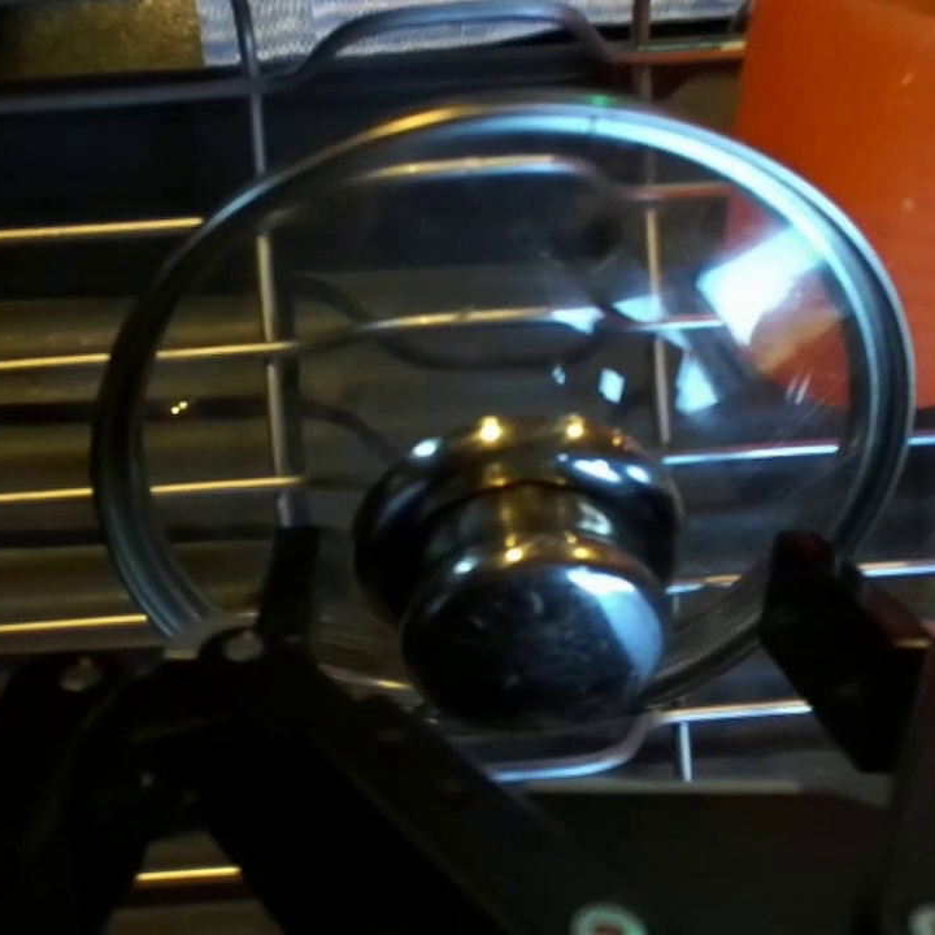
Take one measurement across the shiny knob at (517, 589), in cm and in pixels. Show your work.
Actual size: about 5.1 cm
Endpoints: (515, 419), (520, 726)
Size in pixels = sqrt((520 - 515)^2 + (726 - 419)^2) = 307 px
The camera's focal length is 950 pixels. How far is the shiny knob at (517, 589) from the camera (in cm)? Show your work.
Depth = focal length * actual size / size in pixels = 950 * 5.1 / 307 = 15.8 cm
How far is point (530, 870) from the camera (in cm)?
7.4
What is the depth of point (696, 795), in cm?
9.6
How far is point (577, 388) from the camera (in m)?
0.235
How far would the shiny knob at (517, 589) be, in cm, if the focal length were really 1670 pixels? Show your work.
Depth = focal length * actual size / size in pixels = 1670 * 5.1 / 307 = 27.7 cm
